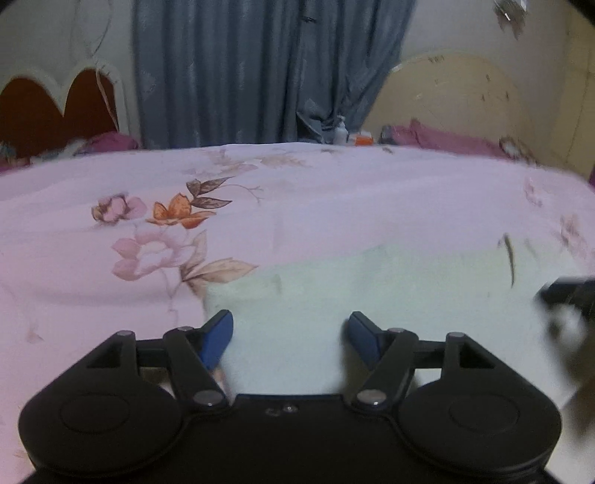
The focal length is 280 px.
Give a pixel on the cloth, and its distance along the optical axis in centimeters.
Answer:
[372, 298], 16.4 centimeters

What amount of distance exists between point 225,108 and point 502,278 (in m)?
1.319

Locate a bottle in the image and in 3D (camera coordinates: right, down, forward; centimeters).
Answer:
(340,130), at (23.4, -58.4, 122.5)

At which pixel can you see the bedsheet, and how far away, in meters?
(335, 194), 0.252 meters

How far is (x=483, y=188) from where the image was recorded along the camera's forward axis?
1.042 ft

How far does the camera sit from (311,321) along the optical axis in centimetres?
14.8

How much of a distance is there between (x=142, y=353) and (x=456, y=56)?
1.899 meters

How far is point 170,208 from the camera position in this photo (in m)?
0.207

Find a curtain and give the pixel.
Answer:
(260,67)

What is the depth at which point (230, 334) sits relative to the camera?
13.2cm

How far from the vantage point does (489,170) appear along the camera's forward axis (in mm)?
375

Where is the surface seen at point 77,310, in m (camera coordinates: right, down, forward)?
(-0.136, 0.037, 0.134)

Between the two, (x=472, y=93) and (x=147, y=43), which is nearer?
(x=147, y=43)

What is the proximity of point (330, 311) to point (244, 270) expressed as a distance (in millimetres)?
59

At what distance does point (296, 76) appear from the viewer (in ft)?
3.655

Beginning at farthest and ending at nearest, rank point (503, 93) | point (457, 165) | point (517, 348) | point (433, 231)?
1. point (503, 93)
2. point (457, 165)
3. point (433, 231)
4. point (517, 348)

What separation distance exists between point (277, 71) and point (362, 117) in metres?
0.501

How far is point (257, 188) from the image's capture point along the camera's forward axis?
0.244 m

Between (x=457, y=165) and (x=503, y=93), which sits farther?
(x=503, y=93)

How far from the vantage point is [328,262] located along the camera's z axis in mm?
184

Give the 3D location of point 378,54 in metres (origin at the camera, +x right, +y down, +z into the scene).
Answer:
(0.437, -1.000, 1.088)
